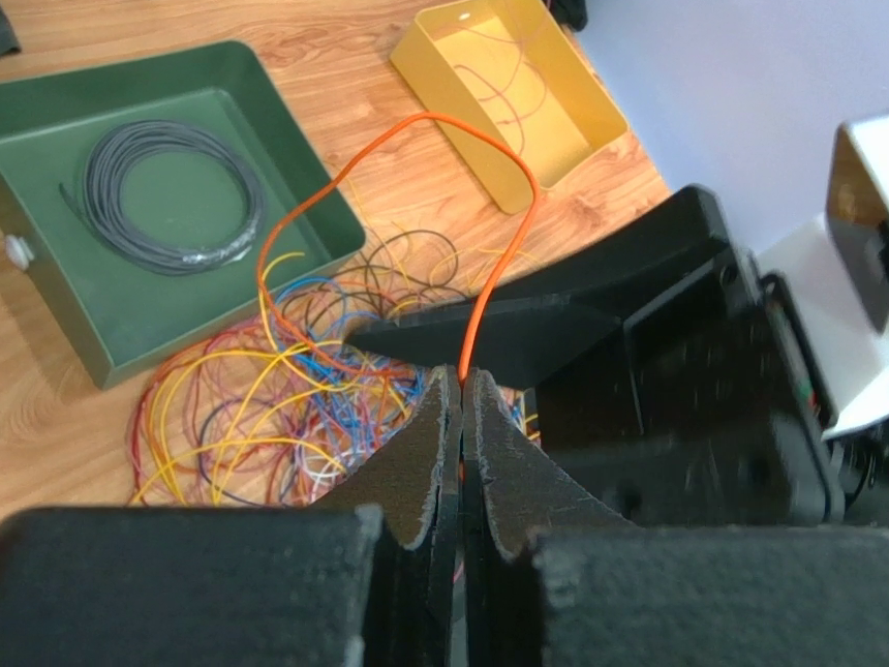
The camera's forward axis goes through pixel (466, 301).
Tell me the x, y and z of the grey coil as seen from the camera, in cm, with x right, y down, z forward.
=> -23.2, -11.8, 48.4
